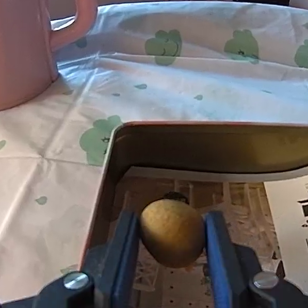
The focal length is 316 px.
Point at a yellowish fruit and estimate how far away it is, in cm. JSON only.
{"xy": [172, 233], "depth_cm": 10.7}
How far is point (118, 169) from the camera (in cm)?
20.7
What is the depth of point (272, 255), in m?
0.165
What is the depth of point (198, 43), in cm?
37.6
